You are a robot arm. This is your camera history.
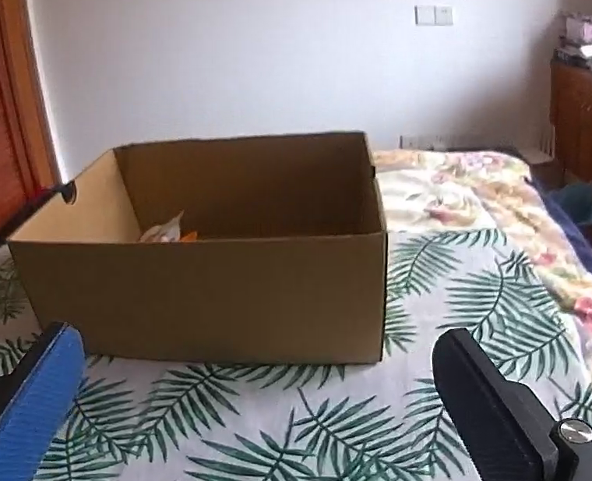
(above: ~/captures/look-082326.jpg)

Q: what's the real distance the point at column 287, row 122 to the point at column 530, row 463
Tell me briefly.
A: I'd say 7.3 ft.
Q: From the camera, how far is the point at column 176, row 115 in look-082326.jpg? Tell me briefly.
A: It's about 7.3 ft away.
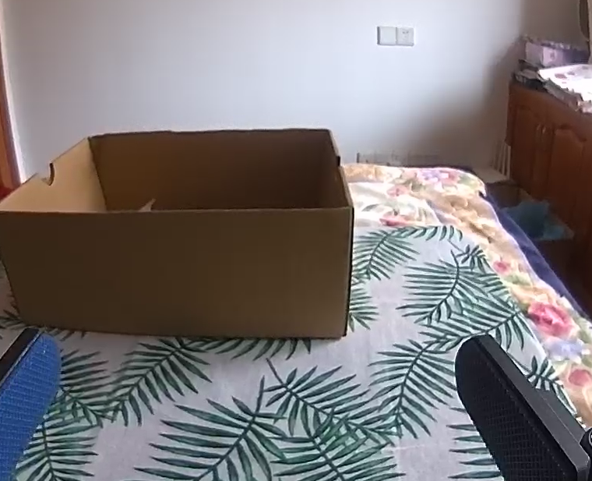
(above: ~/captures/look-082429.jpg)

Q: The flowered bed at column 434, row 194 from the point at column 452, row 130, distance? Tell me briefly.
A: It's about 3.3 ft.
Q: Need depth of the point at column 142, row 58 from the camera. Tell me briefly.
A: Close to 6.7 ft.
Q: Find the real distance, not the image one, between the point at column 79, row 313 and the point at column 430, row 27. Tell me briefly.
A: Looks like 6.8 ft.
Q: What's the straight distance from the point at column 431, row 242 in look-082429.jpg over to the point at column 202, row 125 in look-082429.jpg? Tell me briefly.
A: ~6.0 ft
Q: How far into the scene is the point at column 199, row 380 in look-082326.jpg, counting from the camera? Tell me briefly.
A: Estimated at 1.2 ft.
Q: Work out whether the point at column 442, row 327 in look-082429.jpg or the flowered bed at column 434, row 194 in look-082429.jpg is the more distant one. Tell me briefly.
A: The flowered bed at column 434, row 194 in look-082429.jpg lies farther out.
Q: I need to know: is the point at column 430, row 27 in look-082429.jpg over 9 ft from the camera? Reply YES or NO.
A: NO
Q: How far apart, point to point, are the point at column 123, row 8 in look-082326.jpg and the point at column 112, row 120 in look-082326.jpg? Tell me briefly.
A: About 1.9 ft apart.
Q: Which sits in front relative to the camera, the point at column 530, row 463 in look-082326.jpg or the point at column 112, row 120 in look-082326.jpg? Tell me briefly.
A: Looks like the point at column 530, row 463 in look-082326.jpg.
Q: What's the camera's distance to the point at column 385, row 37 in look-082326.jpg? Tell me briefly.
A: Its depth is about 6.5 ft.
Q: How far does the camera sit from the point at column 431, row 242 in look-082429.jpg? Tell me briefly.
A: Around 1.8 ft.
